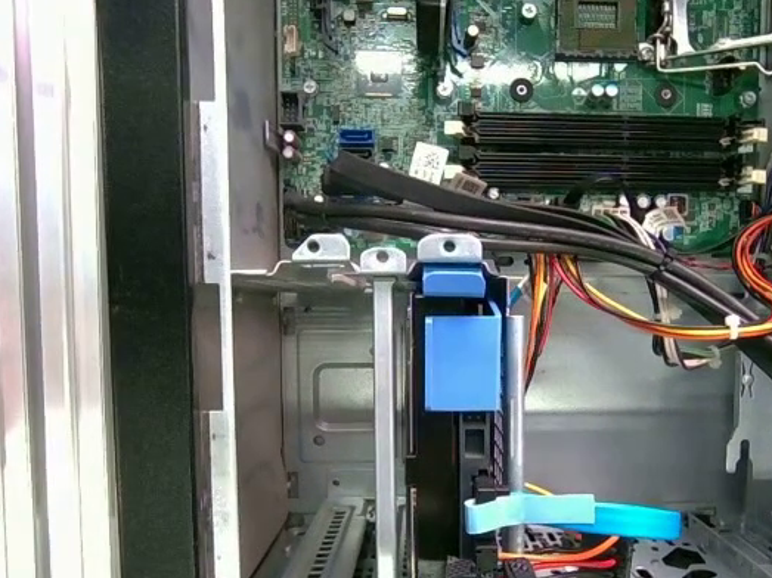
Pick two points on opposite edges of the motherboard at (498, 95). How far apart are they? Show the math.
True span ≈ 23.0 cm
Opposite edges: (282, 65), (737, 129)
Span in pixels = sqrt((737 - 282)^2 + (129 - 65)^2) = 459 px
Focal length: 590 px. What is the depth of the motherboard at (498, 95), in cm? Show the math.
Depth = focal length * true span / span in pixels = 590 * 23.0 / 459 = 29.6 cm
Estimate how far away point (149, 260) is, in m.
0.137
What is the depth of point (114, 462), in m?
0.142
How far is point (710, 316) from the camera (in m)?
0.241
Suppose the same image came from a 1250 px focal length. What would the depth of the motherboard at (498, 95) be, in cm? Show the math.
Depth = focal length * true span / span in pixels = 1250 * 23.0 / 459 = 62.6 cm
